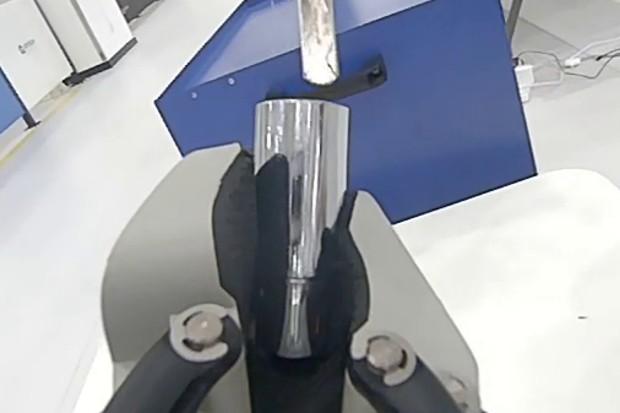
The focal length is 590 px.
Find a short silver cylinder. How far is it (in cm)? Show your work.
Location: (310, 132)
Endpoints: (293, 357), (302, 100)
Apparent span = sqrt((302 - 293)**2 + (357 - 100)**2) = 257 px
Actual span ~ 5.2 cm
Distance = focal length * actual span / apparent span = 590 * 5.2 / 257 = 11.9 cm
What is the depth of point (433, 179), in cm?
71.3
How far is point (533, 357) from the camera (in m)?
0.451
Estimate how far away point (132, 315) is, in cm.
9.8
